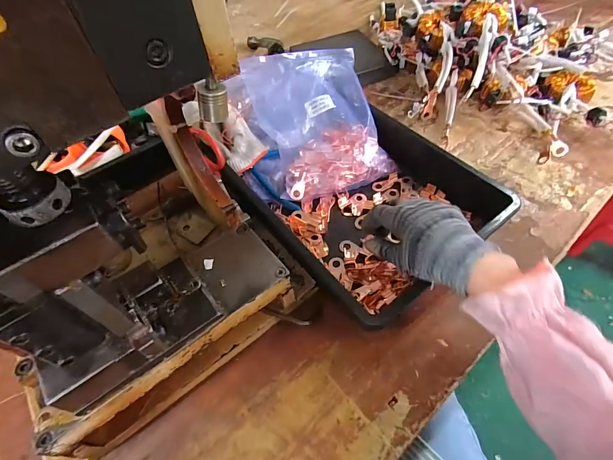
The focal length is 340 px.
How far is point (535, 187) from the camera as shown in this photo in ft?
1.620

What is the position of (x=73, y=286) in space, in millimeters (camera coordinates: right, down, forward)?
(-132, 32, 194)

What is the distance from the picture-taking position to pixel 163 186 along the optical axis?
0.546 metres

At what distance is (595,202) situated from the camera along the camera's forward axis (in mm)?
470

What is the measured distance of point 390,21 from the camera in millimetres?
678

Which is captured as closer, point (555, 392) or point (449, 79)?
point (555, 392)

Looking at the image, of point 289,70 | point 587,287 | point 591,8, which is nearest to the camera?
point 289,70

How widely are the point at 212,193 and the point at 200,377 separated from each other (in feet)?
0.645

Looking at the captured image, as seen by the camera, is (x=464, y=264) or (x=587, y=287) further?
(x=587, y=287)

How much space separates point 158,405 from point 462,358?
32.4 centimetres

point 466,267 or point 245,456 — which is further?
point 245,456

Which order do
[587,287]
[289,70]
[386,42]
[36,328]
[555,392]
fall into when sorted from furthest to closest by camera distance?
[587,287] → [386,42] → [289,70] → [555,392] → [36,328]

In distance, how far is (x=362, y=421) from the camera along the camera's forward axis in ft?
1.106

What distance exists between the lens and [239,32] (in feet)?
2.678

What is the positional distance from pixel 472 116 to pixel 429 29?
0.169 metres

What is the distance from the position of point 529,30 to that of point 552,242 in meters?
0.344

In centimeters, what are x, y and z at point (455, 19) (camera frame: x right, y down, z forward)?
(25.8, -36.5, 59.5)

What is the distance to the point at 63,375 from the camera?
25.9 centimetres

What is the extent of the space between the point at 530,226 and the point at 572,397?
0.273m

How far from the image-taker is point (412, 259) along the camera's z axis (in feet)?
1.062

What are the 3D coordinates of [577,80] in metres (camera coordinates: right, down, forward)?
(0.446, -0.246, 0.565)

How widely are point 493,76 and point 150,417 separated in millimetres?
679

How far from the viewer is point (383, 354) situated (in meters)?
0.373
